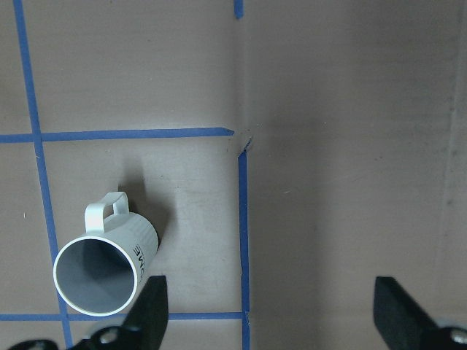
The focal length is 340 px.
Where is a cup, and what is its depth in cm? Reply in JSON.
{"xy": [99, 269], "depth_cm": 39.3}
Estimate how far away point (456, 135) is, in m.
0.386
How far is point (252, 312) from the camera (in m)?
0.438
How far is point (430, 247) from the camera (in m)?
0.414
